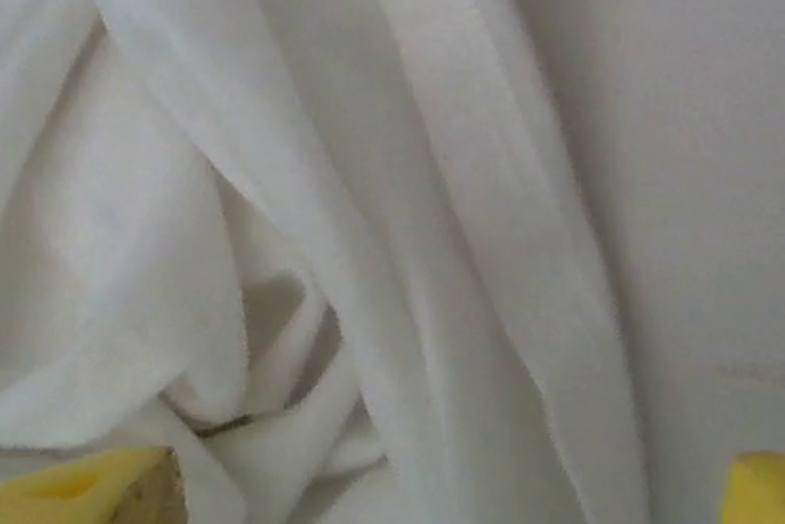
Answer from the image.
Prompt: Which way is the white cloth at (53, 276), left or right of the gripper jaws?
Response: Going by the photo, left.

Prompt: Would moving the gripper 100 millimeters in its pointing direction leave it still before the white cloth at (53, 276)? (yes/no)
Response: No.

